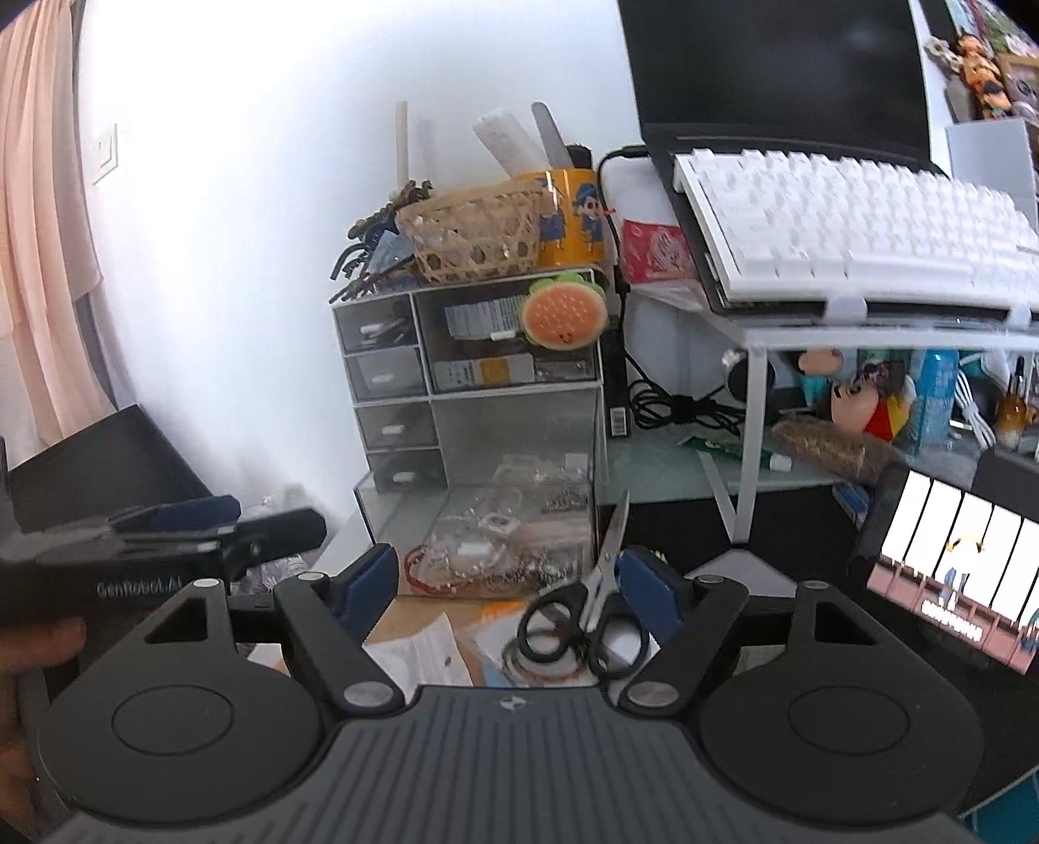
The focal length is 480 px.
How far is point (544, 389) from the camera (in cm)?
39.3
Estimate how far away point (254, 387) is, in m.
0.622
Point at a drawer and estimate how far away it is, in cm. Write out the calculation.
Location: (391, 426)
Opposite edges: (395, 404), (398, 447)
Apparent span = sqrt((398 - 395)**2 + (447 - 404)**2) = 43 px
Physical span ~ 4.0 cm
Depth = focal length * physical span / apparent span = 480 * 4.0 / 43 = 44.7 cm
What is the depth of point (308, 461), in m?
0.656
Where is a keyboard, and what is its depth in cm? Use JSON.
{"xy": [795, 226], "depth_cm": 23.2}
